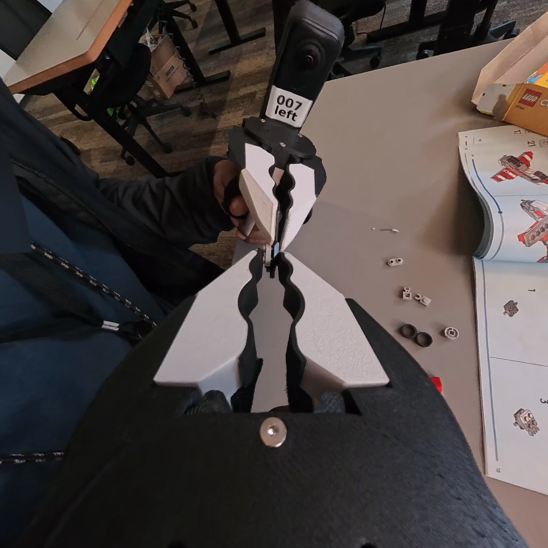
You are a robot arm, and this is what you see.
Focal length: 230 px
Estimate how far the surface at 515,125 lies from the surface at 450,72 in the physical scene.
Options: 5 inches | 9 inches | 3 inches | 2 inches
5 inches
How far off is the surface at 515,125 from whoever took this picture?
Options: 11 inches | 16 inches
11 inches
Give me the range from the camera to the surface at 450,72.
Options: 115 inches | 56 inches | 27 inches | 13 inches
13 inches
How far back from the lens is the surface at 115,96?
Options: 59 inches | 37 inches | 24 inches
59 inches
